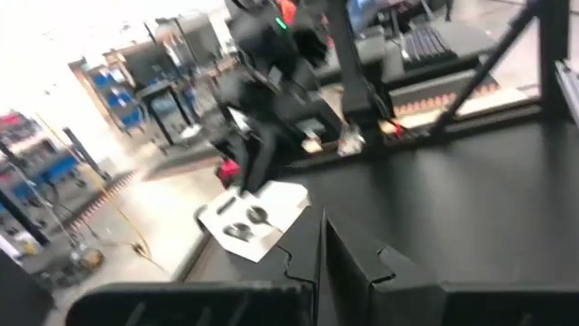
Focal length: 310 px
(1) please estimate depth for point 186,129
In feet, please. A rough figure will do. Digits only.
Solution: 15
(2) please estimate depth for point 471,92
In feet, please. A rough figure will do. Digits only.
Solution: 2
(3) please estimate depth for point 64,249
In feet, please. A rough figure will do. Digits only.
Solution: 9
